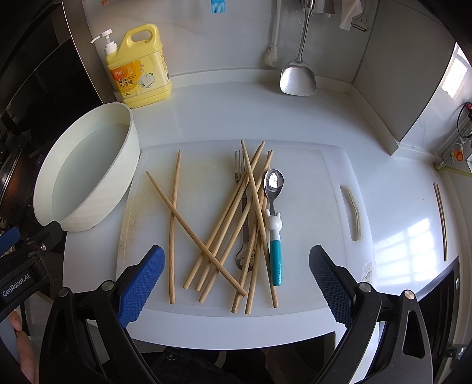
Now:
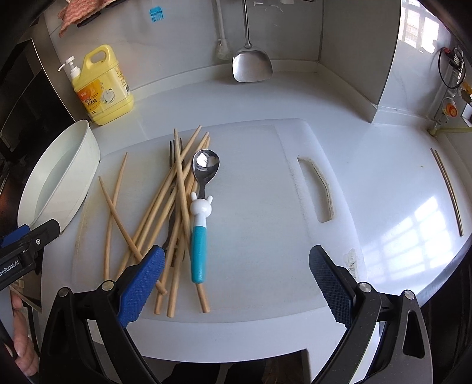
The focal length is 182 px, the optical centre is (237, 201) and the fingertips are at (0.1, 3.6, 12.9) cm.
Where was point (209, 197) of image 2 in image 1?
[278, 214]
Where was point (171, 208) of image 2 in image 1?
[245, 219]
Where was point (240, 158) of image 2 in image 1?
[297, 179]
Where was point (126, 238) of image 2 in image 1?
[198, 243]
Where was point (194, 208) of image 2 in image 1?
[270, 224]
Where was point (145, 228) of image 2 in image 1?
[219, 236]
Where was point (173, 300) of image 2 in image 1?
[251, 299]
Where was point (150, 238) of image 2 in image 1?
[226, 245]
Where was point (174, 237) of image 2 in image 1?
[251, 247]
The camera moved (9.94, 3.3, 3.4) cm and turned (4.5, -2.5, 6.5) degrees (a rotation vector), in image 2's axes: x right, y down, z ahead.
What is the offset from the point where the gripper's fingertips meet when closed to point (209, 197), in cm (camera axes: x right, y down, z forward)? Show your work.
In image 1: (278, 214)
Lens distortion: small
Corrected for the turn = (278, 214) rotated by (-4.5, 2.5, -6.5) degrees = (289, 223)
Parallax in x = 289 - 209 = 80 px
Pixels from centre = 289 - 237 = 52 px
Depth = (focal length * move right - pixels from centre * move ahead) / parallax = (182 * 9.94 - 52 * 3.4) / 80 = (1809.08 - 176.8) / 80 = 1632.28 / 80 = 20.4 cm
Right of the camera = (x - centre x) * depth / focal length = (209 - 237) * 20.4 / 182 = -3.1 cm
Down from the camera = (y - centre y) * depth / focal length = (197 - 201) * 20.4 / 182 = -0.4 cm
From the fingertips = (right, down, depth) - fingertips = (-3.1, -0.4, 20.4) - (0.1, 3.6, 12.9) = (-3.2, -4.0, 7.5) cm
Between the fingers? no
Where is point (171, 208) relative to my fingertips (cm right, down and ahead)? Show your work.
In image 1: (245, 219)
Lens distortion: small
Corrected for the turn = (245, 219) rotated by (-4.5, 2.5, -6.5) degrees = (256, 232)
Parallax in x = 256 - 171 = 85 px
Pixels from centre = 256 - 237 = 19 px
Depth = (focal length * move right - pixels from centre * move ahead) / parallax = (182 * 9.94 - 19 * 3.4) / 85 = (1809.08 - 64.6) / 85 = 1744.48 / 85 = 20.5 cm
Right of the camera: about -7.8 cm
Down from the camera: about 0.7 cm
From the fingertips = (right, down, depth) - fingertips = (-7.8, 0.7, 20.5) - (0.1, 3.6, 12.9) = (-7.9, -2.9, 7.6) cm
Between the fingers? no
